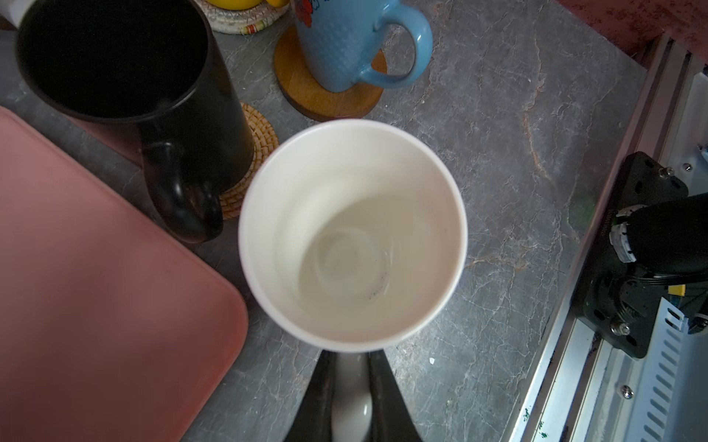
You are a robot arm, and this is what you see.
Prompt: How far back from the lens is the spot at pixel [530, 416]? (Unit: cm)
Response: 20.5

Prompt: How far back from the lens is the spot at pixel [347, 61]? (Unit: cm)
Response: 18.9

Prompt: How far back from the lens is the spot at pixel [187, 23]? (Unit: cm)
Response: 13.8

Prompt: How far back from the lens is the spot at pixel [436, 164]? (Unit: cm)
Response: 8.2

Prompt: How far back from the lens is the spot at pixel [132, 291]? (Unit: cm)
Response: 18.1

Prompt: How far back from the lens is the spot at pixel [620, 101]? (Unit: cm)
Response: 30.6

